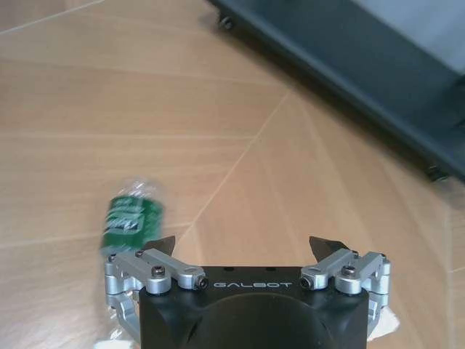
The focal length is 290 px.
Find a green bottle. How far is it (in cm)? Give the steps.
Position in the image: (134, 216)
Edge pixels: (107, 214), (161, 224)
Size in pixels = sqrt((161 - 107)^2 + (224 - 214)^2) = 55 px
Real size ≈ 5.5 cm
Distance = focal length * real size / size in pixels = 290 * 5.5 / 55 = 29.0 cm
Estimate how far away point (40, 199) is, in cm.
32.0
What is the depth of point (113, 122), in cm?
40.6
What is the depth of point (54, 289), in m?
0.283
